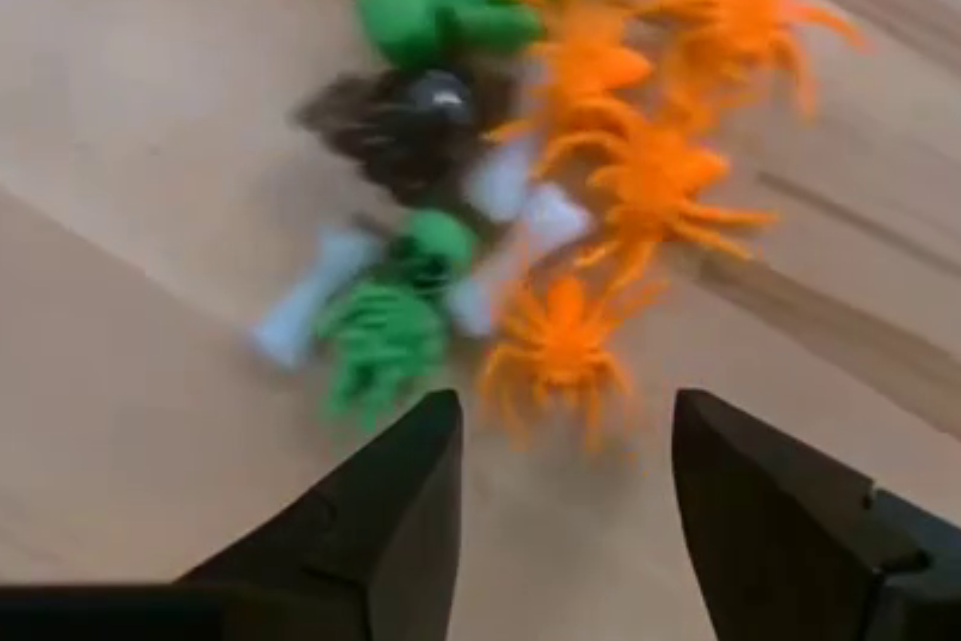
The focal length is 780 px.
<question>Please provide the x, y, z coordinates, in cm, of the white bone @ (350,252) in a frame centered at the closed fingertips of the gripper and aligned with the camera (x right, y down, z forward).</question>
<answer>(-3.3, -2.4, 0.5)</answer>
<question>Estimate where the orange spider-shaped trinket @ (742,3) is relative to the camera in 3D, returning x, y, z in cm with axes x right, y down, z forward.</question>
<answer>(3.2, -3.8, 10.4)</answer>
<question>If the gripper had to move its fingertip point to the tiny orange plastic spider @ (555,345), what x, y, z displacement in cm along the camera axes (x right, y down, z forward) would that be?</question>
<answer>(-0.3, -1.0, 0.2)</answer>
